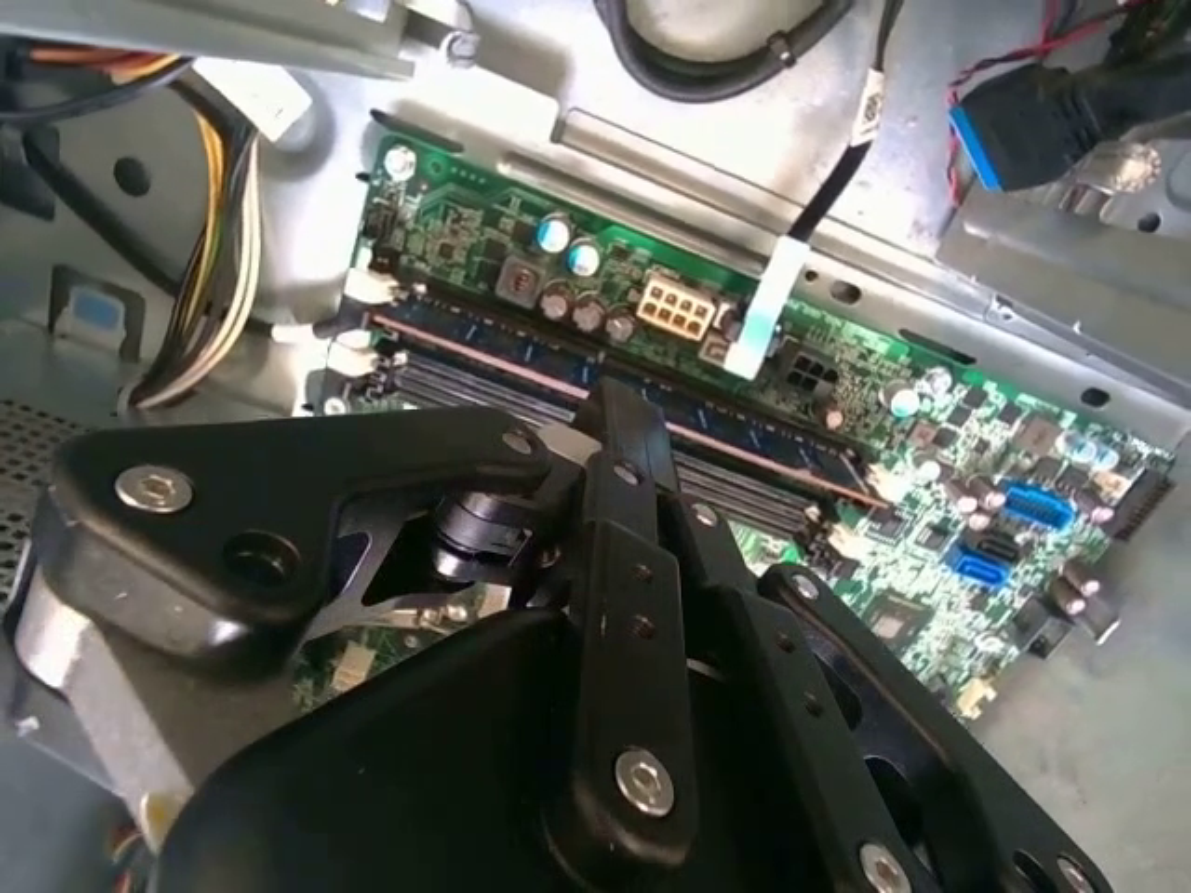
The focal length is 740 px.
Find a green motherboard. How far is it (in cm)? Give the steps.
Pixel: (974, 497)
Endpoints: (395, 297), (1111, 600)
Size in the image = √((1111 - 395)² + (600 - 297)²) = 777 px
Real size ≈ 23.3 cm
Distance = focal length · real size / size in the image = 740 · 23.3 / 777 = 22.2 cm
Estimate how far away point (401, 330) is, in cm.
19.5
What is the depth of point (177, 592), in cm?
6.3
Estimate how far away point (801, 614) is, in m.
0.111
